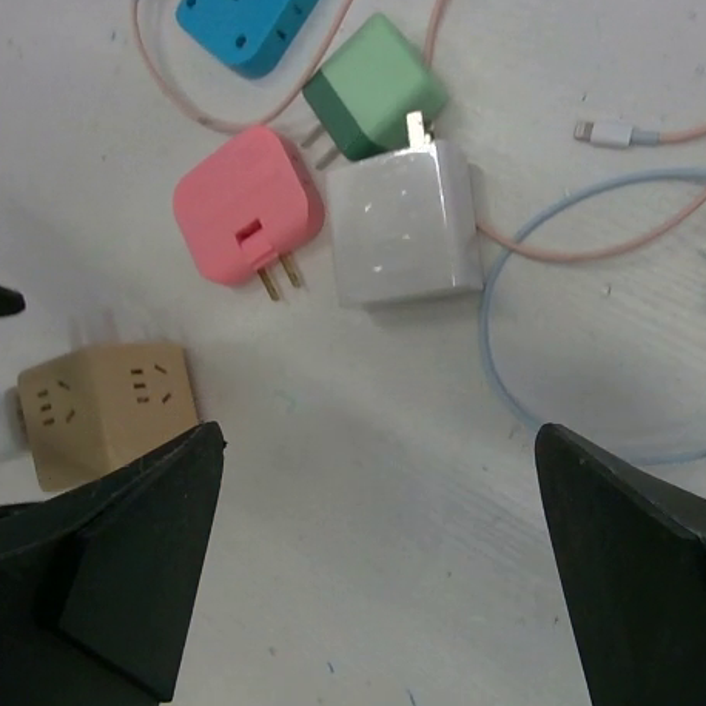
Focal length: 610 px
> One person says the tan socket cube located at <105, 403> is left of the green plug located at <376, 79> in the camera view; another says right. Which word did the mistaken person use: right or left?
right
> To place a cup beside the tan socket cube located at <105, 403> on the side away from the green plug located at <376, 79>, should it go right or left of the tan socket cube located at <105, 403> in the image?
left
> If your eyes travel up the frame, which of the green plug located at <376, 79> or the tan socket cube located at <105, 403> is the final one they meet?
the green plug
